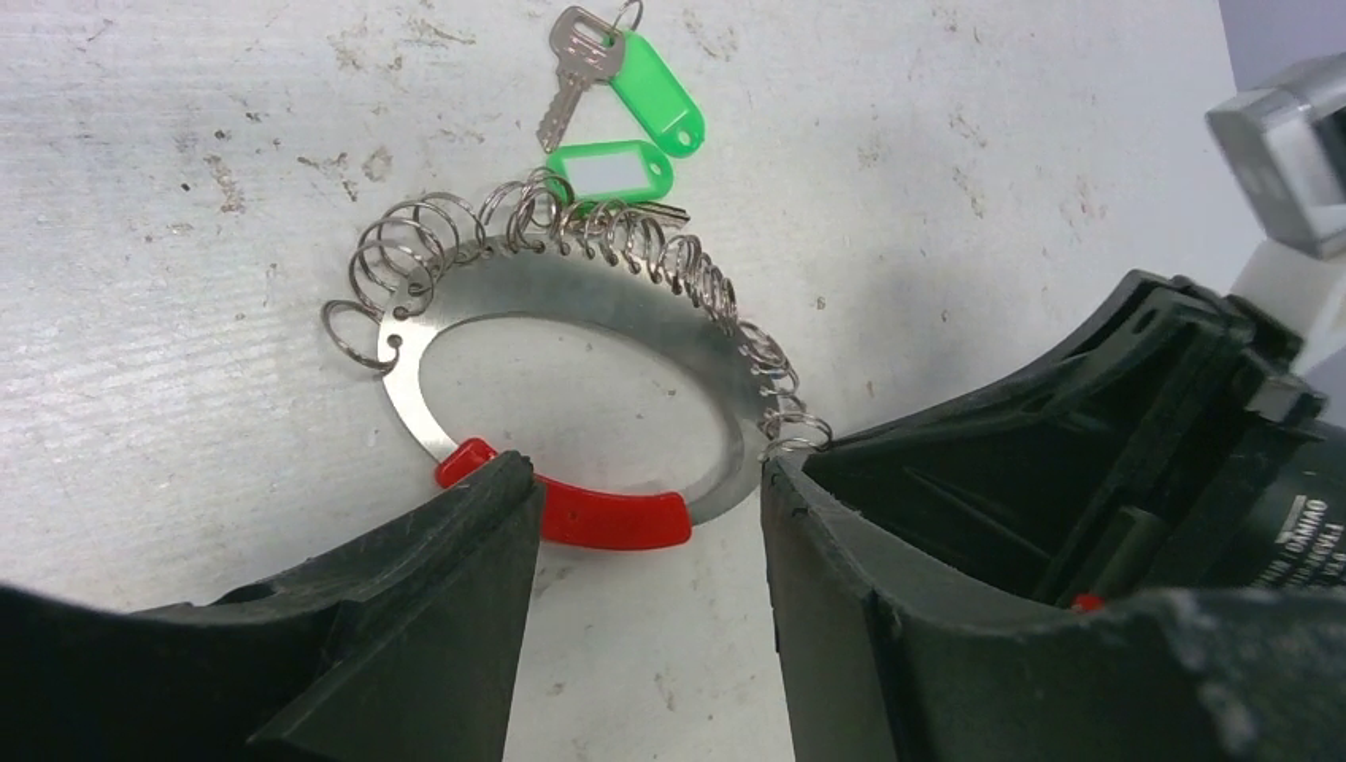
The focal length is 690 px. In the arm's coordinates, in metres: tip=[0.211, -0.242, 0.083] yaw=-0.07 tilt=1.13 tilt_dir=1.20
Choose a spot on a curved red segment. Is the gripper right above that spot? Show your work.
Curved red segment: at (591, 519)
Where the gripper would land: (527, 474)
Offset right in the image ≈ 0.019 m
Offset up in the image ≈ -0.014 m
Image right, in the arm's axes = (cos(yaw), sin(yaw)) = (cos(-0.07), sin(-0.07)) = (0.998, -0.070)
Image up, in the arm's axes = (-sin(yaw), cos(yaw)) = (0.070, 0.998)
Move = offset right × image right + offset up × image up = 0.019 × (0.998, -0.070) + (-0.014) × (0.070, 0.998) = (0.018, -0.015) m
New position = tip + move = (0.211, -0.242) + (0.018, -0.015) = (0.229, -0.257) m
Distance to move = √(0.018² + (-0.015)²) = 0.023 m
Lined up (within 0.02 m)? 0.023 ≥ 0.02, so no
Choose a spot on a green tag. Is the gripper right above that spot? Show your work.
Green tag: at (646, 86)
Where the gripper would land: (527, 474)
Offset right in the image ≈ 0.035 m
Offset up in the image ≈ 0.137 m
Image right, in the arm's axes = (cos(yaw), sin(yaw)) = (cos(-0.07), sin(-0.07)) = (0.998, -0.070)
Image up, in the arm's axes = (-sin(yaw), cos(yaw)) = (0.070, 0.998)
Move = offset right × image right + offset up × image up = 0.035 × (0.998, -0.070) + 0.137 × (0.070, 0.998) = (0.045, 0.134) m
New position = tip + move = (0.211, -0.242) + (0.045, 0.134) = (0.256, -0.108) m
Distance to move = √(0.045² + 0.134²) = 0.141 m
Lined up (within 0.02 m)? 0.141 ≥ 0.02, so no
